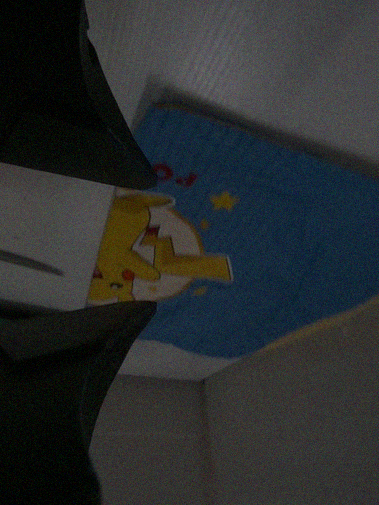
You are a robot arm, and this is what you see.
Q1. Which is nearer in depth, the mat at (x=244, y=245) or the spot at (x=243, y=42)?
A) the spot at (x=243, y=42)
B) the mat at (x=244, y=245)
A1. A

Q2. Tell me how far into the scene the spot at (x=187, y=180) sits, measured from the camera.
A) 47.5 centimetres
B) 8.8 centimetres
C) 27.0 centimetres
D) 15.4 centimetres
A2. C

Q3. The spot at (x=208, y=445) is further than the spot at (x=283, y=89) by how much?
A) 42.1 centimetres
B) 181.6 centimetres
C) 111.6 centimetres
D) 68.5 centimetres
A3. D

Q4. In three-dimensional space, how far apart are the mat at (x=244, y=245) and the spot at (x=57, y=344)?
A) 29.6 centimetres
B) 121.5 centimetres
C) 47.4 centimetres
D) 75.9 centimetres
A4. A

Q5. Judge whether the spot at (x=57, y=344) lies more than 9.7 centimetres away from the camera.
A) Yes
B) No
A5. B

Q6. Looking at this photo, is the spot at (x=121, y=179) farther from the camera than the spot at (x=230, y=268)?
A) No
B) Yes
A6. A

